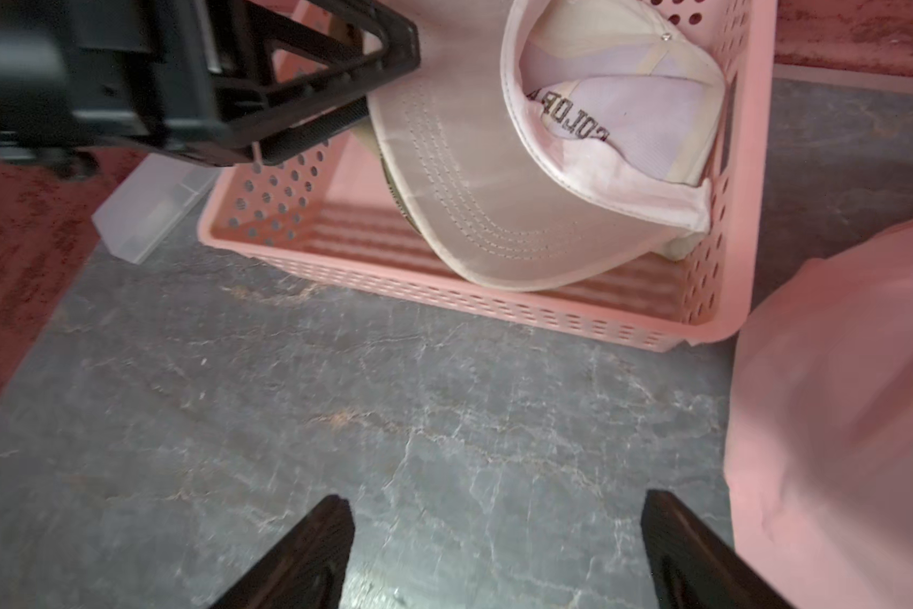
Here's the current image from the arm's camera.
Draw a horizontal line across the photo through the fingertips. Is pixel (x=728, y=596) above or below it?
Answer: In the photo, pixel (x=728, y=596) is below the fingertips.
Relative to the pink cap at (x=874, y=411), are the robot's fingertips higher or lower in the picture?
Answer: The robot's fingertips are lower in the picture.
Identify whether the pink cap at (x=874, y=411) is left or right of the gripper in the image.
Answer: Right, judging by the image.
